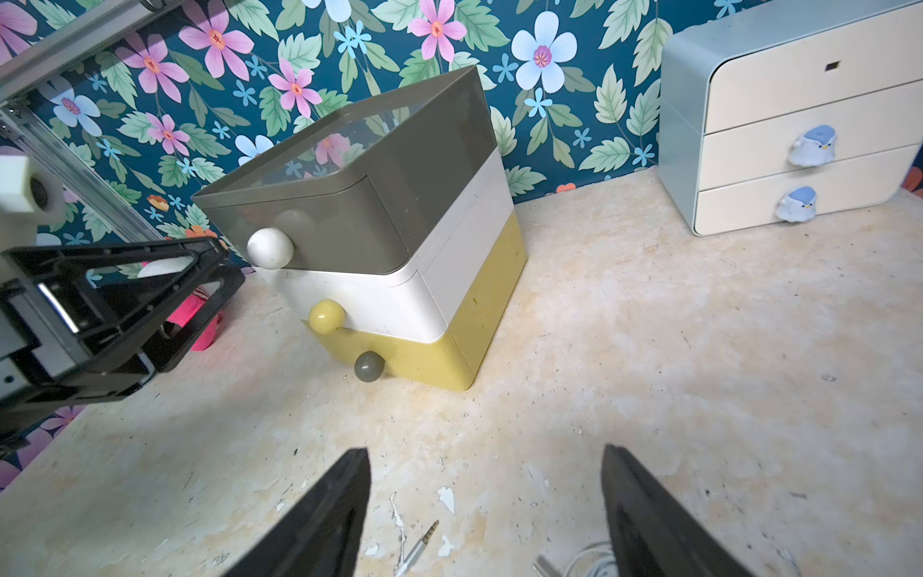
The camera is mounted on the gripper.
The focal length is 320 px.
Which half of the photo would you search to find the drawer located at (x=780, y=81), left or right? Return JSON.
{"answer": "right"}
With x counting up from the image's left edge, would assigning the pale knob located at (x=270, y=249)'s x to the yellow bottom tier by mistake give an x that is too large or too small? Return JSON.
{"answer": "too small"}
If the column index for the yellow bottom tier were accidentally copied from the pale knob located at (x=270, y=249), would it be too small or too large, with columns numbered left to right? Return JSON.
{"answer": "too small"}
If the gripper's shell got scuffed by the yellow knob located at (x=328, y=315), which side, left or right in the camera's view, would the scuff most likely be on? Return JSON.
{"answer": "left"}
